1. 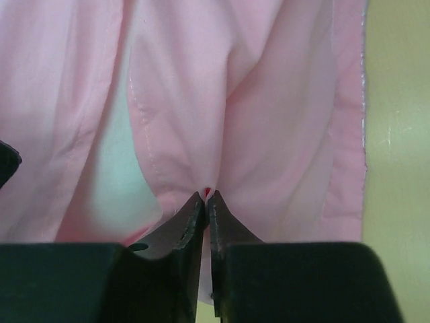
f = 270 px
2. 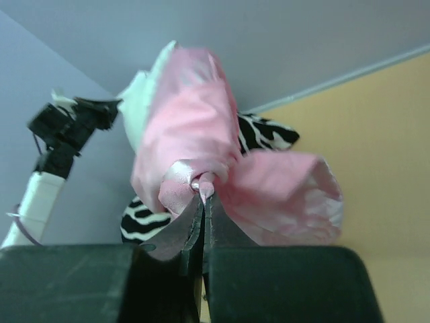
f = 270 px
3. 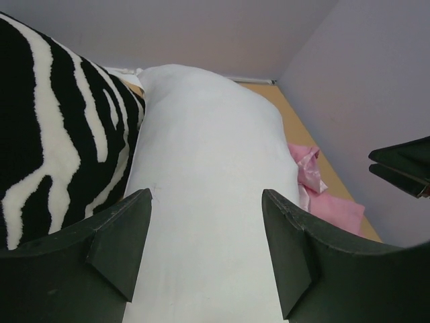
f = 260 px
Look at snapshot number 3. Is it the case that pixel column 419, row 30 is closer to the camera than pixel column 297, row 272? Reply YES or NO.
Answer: NO.
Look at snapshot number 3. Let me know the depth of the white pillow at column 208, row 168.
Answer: Approximately 33.9 cm.
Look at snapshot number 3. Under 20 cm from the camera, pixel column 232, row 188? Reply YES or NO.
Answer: NO.
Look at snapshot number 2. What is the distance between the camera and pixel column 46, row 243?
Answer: Approximately 82.1 cm.
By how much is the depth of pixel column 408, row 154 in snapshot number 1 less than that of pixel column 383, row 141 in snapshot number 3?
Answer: 48.7 cm.
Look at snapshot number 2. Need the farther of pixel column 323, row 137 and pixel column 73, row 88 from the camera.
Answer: Pixel column 73, row 88.
